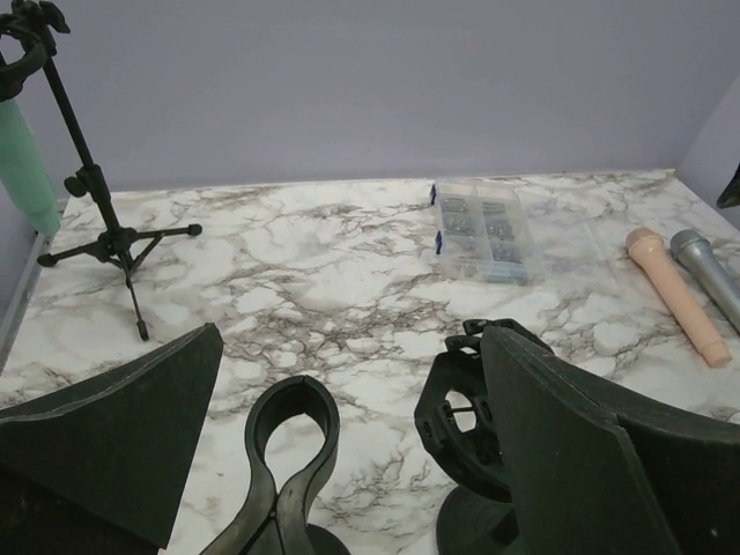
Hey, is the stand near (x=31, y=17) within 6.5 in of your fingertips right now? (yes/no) No.
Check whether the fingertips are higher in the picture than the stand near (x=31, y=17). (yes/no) No.
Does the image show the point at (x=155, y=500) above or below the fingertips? Below.
